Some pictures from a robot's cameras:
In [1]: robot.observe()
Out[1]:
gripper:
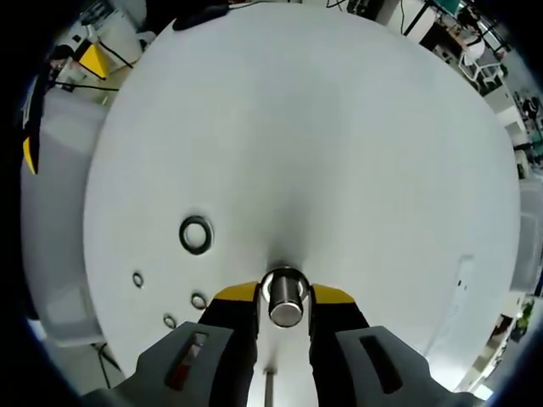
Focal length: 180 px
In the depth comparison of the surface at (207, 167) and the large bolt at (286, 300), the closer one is the large bolt at (286, 300).
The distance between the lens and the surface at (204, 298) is 145 mm.
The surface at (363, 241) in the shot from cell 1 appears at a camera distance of 148 mm.
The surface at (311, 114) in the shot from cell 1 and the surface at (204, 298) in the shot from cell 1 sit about 202 mm from each other.
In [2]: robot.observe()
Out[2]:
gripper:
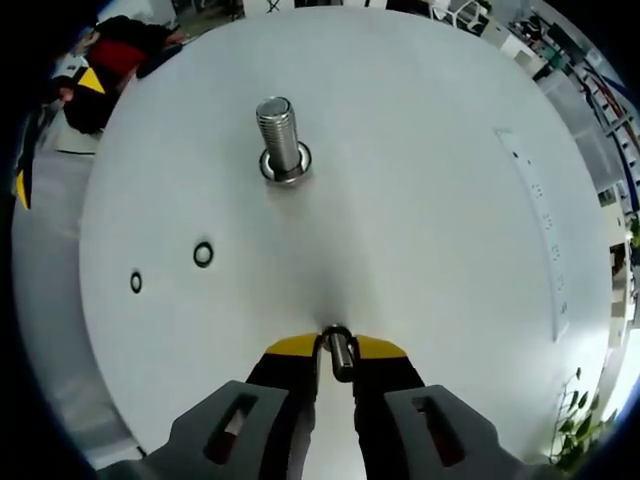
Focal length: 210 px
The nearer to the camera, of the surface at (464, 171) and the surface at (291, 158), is the surface at (291, 158).
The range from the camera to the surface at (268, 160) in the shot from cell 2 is 133 mm.
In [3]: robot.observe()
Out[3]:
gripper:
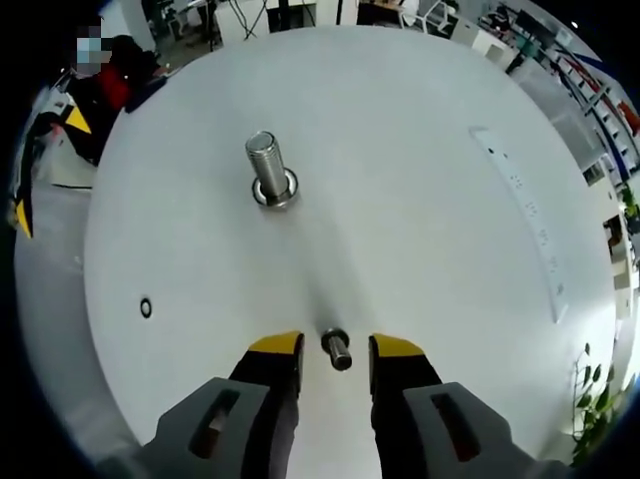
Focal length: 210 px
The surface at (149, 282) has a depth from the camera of 143 mm.
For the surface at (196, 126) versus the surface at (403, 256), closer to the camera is the surface at (403, 256).
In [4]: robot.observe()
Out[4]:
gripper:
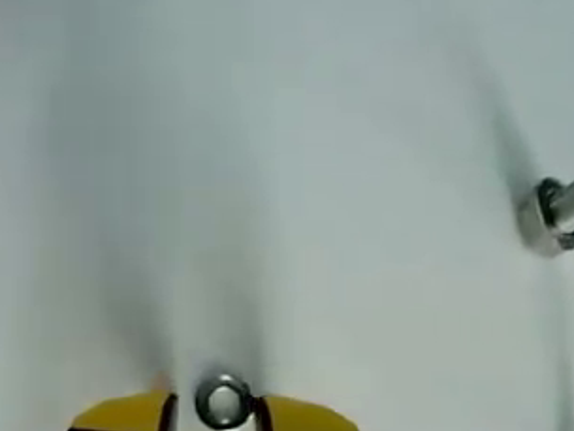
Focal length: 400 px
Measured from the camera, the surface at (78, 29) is 159 mm away.
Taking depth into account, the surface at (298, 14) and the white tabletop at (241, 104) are 68 mm apart.
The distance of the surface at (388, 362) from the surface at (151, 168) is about 111 mm.
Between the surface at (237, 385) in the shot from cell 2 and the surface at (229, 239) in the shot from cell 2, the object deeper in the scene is the surface at (229, 239) in the shot from cell 2.
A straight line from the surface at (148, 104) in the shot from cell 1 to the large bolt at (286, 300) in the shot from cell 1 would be 256 mm long.
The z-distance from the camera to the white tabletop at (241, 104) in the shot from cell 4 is 158 mm.
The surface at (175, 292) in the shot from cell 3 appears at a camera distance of 143 mm.
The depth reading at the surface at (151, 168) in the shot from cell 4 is 140 mm.
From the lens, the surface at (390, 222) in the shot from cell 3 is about 165 mm away.
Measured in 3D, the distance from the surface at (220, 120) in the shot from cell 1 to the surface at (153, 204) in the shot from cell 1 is 106 mm.
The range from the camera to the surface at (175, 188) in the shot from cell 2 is 144 mm.
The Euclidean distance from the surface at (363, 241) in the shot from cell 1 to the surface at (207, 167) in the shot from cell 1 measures 156 mm.
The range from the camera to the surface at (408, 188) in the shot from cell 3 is 174 mm.
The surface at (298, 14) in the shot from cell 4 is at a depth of 185 mm.
